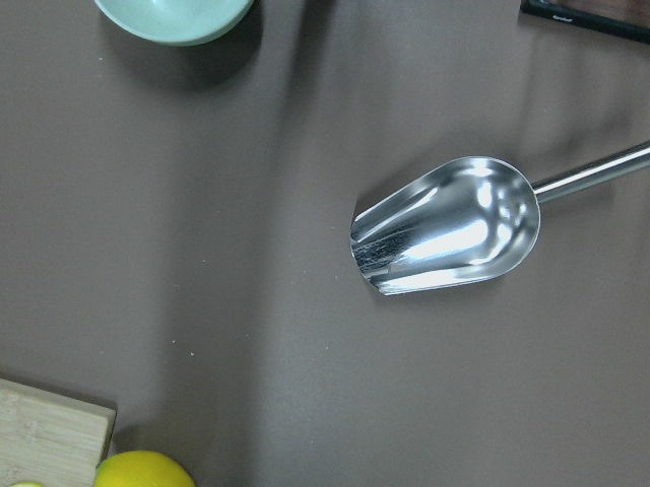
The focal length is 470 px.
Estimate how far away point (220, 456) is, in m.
0.419
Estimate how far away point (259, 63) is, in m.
0.392
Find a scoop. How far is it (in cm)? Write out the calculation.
Position in the image: (461, 225)
Opposite edges: (494, 158), (512, 268)
Size in the image = √((512 - 494)² + (268 - 158)²) = 111 px
Real size ≈ 8.7 cm
Distance = focal length × real size / size in the image = 470 × 8.7 / 111 = 36.8 cm
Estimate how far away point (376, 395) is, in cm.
41.5
